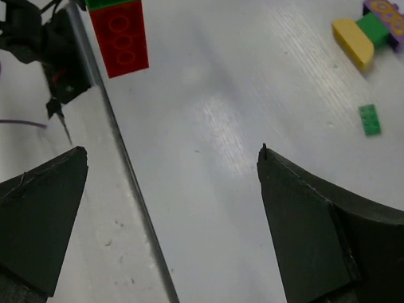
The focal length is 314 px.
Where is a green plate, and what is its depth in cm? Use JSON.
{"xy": [369, 119], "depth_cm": 34.5}
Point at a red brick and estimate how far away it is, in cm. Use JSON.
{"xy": [122, 37], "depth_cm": 20.6}
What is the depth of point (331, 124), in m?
0.369
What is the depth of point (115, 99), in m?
0.536
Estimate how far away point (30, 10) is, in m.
0.508
